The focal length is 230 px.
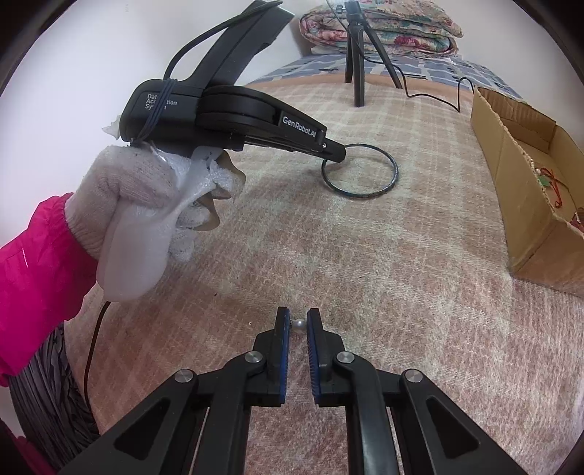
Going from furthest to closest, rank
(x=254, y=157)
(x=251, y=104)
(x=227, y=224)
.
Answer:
(x=254, y=157), (x=227, y=224), (x=251, y=104)

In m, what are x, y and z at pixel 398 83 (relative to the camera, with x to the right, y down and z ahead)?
(0.194, -0.317, 0.295)

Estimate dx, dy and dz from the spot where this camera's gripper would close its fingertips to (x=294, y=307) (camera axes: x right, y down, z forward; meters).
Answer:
(-0.001, -0.004, 0.008)

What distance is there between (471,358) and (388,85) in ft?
1.486

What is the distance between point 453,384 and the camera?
85 mm

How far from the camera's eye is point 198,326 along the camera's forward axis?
0.479 feet

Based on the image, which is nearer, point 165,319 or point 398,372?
point 398,372

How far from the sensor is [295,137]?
0.367 ft

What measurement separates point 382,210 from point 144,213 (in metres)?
0.161

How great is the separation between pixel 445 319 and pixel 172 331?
19.0 cm

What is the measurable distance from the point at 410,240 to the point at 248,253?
0.387 feet

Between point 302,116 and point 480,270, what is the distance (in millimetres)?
150

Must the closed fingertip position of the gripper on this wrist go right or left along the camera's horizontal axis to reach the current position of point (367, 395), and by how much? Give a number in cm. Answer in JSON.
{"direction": "right", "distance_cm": 2.2}

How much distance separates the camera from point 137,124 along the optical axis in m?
0.072

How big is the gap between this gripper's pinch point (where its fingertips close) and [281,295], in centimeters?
1.9

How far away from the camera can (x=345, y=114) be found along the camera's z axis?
26.3 cm

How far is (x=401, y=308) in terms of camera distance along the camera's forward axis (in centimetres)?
11.9

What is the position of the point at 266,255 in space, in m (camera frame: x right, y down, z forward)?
(-0.019, 0.001, 0.163)

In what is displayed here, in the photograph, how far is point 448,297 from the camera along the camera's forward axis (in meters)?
0.113

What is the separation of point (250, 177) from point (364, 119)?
169 mm

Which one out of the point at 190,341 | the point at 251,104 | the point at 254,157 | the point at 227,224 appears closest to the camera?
the point at 251,104

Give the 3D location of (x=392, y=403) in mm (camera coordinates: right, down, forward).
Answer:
(35, 53, 62)

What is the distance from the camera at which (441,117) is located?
222mm

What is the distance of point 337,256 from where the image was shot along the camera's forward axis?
0.148m

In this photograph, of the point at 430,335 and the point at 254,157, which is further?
the point at 254,157

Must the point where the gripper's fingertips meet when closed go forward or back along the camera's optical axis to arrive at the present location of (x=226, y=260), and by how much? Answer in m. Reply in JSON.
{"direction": "forward", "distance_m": 0.041}

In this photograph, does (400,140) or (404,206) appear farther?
(400,140)
